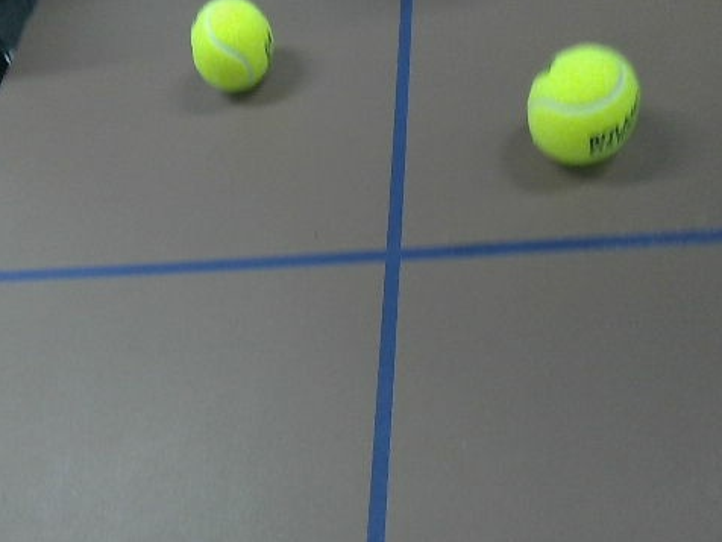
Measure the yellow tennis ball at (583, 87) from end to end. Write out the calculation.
Actual span: about 7.7 cm
Edge pixels: (583, 44), (583, 164)
Span in pixels = 164 - 44 = 120 px
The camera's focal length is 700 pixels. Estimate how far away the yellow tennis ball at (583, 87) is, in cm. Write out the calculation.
Depth = focal length * actual span / span in pixels = 700 * 7.7 / 120 = 44.9 cm
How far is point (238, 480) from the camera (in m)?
0.42
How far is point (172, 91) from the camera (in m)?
0.63
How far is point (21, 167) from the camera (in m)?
0.62
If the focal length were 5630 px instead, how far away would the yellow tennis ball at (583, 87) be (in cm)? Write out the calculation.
Depth = focal length * actual span / span in pixels = 5630 * 7.7 / 120 = 361.3 cm
